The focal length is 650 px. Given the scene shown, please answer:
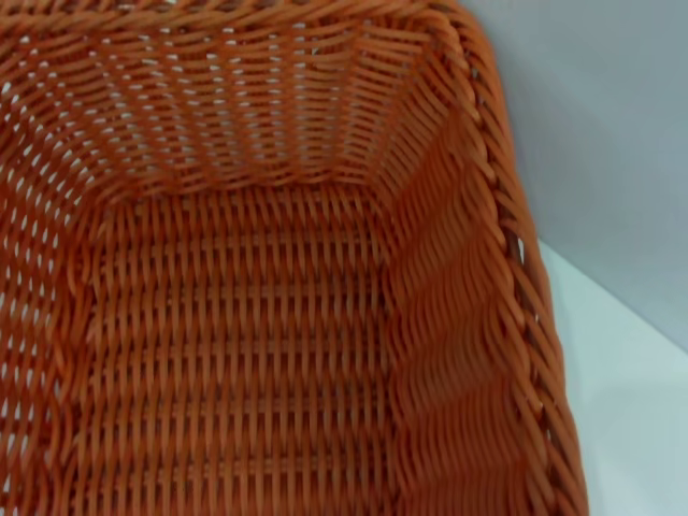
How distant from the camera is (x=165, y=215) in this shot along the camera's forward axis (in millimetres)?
344

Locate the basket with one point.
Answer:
(248, 324)

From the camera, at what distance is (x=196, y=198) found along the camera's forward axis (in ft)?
1.144

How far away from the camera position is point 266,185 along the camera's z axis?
1.152 ft
